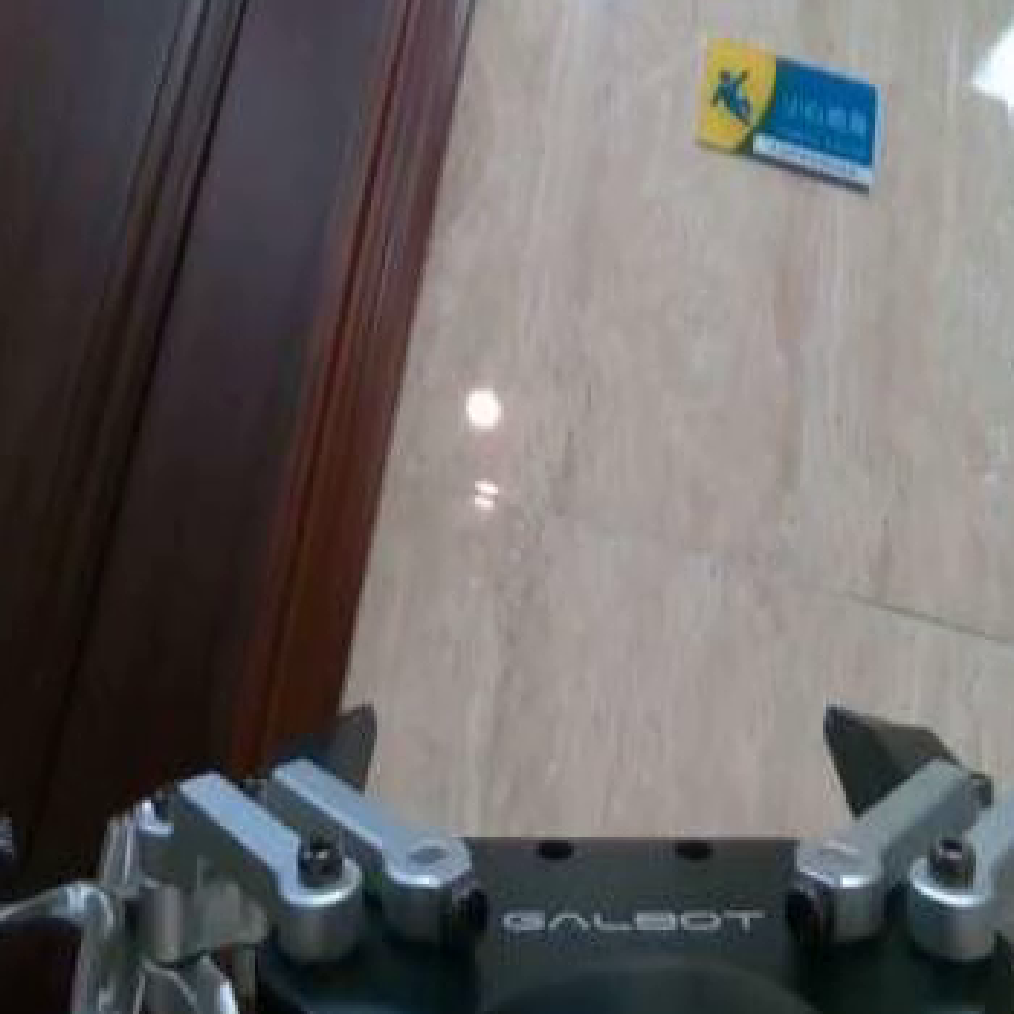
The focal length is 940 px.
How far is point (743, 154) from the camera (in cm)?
63.6
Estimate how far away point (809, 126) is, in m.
0.646
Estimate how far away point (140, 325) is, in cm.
66.7
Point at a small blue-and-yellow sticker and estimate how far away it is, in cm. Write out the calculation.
Location: (798, 117)
Opposite edges: (702, 88), (875, 137)
Size in the image = √((875 − 702)² + (137 − 88)²) = 180 px
True size ≈ 12.2 cm
Depth = focal length × true size ÷ size in the image = 940 × 12.2 ÷ 180 = 63.7 cm
